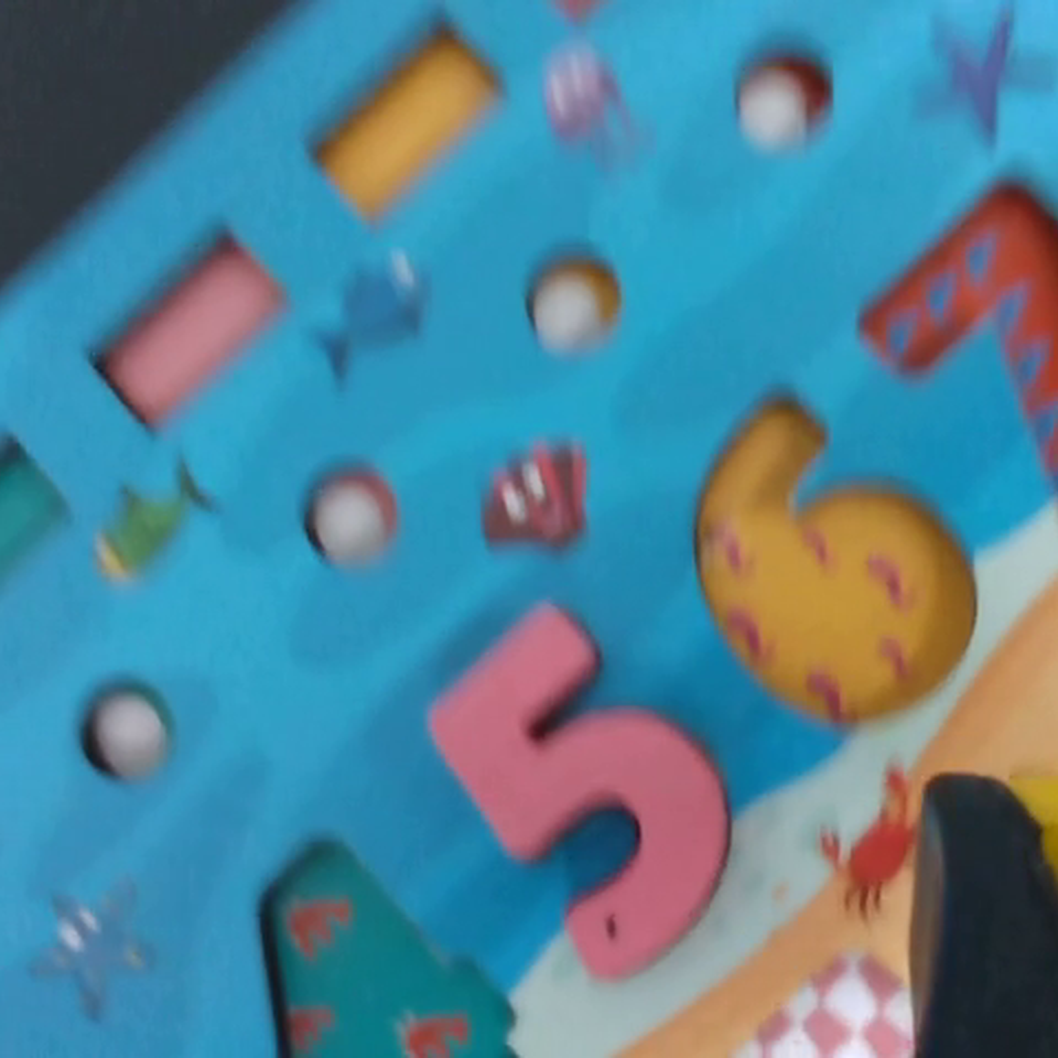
The longest visible dimension of the yellow wooden block near (x=439, y=89) is 2.5 cm.
In reality, the yellow wooden block near (x=439, y=89) is 1.2 cm wide.
